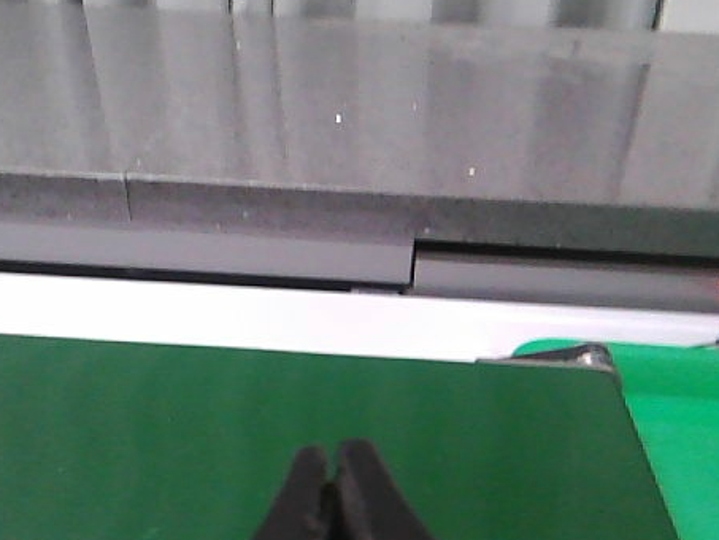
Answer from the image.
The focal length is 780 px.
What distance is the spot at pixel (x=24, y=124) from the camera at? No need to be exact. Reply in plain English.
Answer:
Close to 0.66 m.
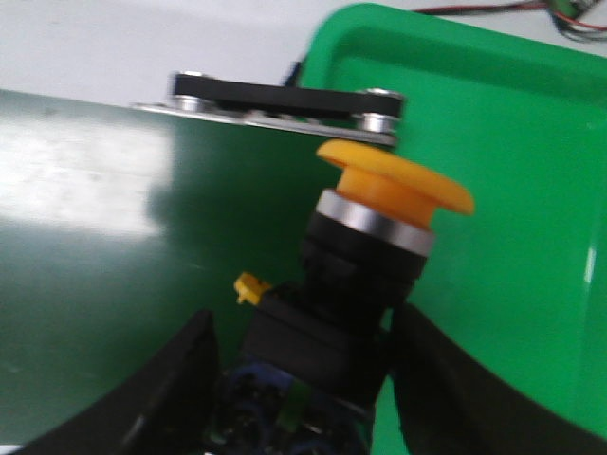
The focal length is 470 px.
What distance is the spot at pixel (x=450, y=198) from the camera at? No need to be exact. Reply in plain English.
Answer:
Close to 0.10 m.
